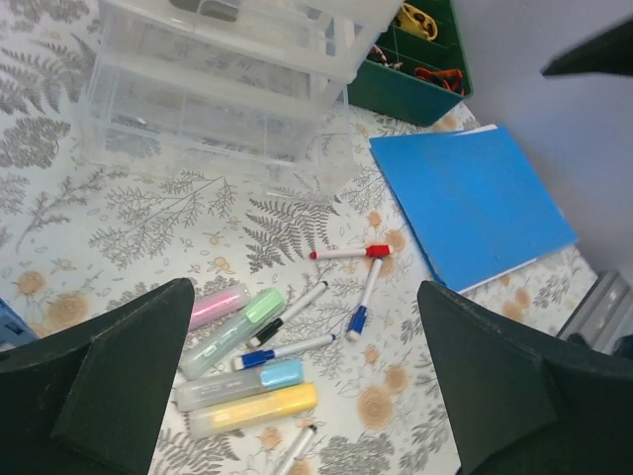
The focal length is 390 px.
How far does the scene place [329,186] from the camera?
466 mm

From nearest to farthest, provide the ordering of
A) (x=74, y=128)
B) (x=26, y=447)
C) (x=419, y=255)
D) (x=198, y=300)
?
1. (x=26, y=447)
2. (x=198, y=300)
3. (x=74, y=128)
4. (x=419, y=255)

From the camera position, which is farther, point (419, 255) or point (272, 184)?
point (419, 255)

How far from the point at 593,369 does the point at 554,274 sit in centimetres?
64.3

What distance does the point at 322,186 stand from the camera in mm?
466

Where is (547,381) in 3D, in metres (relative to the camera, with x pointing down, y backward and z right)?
(0.026, -0.071, 0.044)

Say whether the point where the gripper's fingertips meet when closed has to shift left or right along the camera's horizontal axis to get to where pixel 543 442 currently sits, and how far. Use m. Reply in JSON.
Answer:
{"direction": "right", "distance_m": 0.046}

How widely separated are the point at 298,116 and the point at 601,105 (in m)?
0.49

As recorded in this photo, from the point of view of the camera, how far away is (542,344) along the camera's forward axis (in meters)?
0.08

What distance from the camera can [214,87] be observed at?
1.296ft

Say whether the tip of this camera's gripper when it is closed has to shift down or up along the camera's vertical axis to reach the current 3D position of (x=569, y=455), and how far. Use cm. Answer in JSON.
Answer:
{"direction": "down", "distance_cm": 2.0}

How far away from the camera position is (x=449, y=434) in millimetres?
428

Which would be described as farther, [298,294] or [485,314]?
[298,294]

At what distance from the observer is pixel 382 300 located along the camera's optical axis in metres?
0.46

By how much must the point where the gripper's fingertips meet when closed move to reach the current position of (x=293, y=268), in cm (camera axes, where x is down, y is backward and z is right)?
(1.3, -28.3, -1.6)

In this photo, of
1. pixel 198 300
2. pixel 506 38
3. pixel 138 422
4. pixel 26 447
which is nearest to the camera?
pixel 26 447

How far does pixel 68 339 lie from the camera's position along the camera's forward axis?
85 mm

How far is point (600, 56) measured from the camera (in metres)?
0.19

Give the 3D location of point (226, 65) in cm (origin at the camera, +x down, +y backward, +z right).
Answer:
(-18.1, -39.9, -8.5)

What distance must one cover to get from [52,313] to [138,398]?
0.28m

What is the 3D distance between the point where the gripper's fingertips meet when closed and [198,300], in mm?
247

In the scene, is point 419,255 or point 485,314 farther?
point 419,255

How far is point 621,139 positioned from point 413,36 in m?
0.35

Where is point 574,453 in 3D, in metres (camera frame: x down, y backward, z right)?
(0.037, -0.066, 0.046)

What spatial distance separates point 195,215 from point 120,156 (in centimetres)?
9.9

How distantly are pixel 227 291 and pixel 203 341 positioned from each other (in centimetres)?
5.3

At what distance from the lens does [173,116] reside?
432mm
